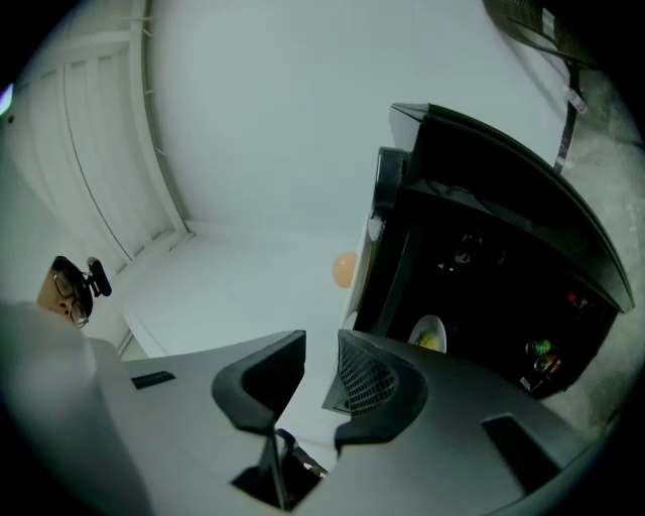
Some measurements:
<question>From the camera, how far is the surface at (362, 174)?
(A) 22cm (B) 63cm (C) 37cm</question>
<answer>B</answer>
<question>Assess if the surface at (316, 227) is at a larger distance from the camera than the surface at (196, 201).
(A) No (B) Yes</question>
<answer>A</answer>
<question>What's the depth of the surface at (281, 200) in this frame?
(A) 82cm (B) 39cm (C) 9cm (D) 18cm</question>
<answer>A</answer>
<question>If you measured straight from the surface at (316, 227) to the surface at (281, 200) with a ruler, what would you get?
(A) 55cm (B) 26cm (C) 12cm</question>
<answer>B</answer>
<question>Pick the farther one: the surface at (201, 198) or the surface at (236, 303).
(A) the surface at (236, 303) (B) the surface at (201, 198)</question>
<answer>B</answer>
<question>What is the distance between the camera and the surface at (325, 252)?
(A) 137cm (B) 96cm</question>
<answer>B</answer>
